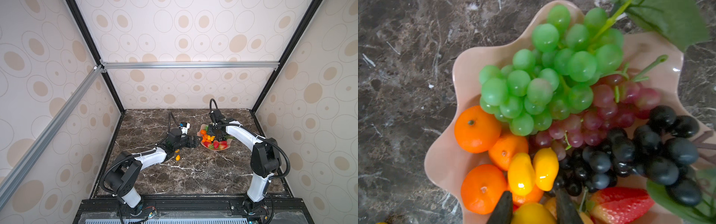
- distance from the pink wavy-rimmed fruit bowl at x=442, y=156 to the spot at x=638, y=51, in inches? Return JSON.
- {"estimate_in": 8.0}
- Can you tell how far the grape leaf at x=662, y=10 is from the camera, in inches? Return JSON.
- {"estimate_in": 3.4}
- Tell me: the spot at x=639, y=74 or the spot at x=658, y=195, which is nearer the camera? Return JSON.
- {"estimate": "spot at x=658, y=195"}
- What is the distance between the camera and the pink wavy-rimmed fruit bowl at x=442, y=156, in inches? Return JSON.
- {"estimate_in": 5.7}
